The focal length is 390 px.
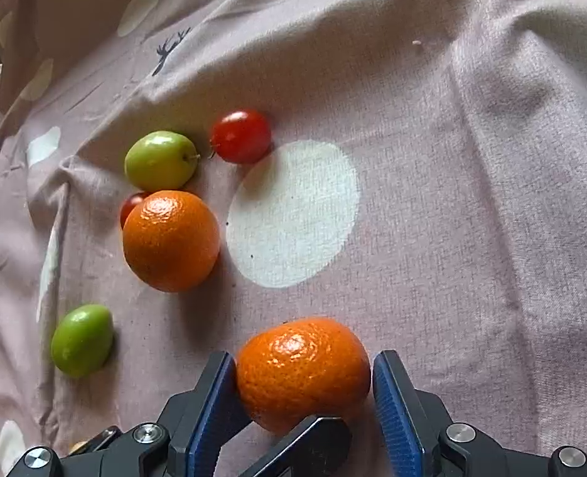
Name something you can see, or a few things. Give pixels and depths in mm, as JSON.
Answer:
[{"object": "spotted cloth", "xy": [498, 206], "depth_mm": 108}, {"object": "small orange", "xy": [303, 371], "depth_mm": 100}]

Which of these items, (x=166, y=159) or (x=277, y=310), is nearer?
(x=277, y=310)

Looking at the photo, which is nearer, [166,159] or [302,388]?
[302,388]

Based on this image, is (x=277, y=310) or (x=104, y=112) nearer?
(x=277, y=310)

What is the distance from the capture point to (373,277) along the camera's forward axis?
14.1 centimetres

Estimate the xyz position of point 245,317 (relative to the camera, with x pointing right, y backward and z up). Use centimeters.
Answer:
(-2.1, -16.4, -3.4)

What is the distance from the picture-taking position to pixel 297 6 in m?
0.21

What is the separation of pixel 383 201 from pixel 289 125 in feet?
0.22

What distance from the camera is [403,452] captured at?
7.3 centimetres

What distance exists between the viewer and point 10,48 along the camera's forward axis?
1.327ft

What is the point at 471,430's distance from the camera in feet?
0.23

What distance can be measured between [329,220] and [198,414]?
9.8 cm

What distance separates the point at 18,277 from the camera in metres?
0.28

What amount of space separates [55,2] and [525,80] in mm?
558

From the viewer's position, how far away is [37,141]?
0.35 meters

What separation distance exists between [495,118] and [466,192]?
1.11 inches

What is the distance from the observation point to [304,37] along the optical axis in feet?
0.55

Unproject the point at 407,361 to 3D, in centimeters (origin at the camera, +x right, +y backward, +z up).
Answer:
(3.8, -12.3, -4.1)
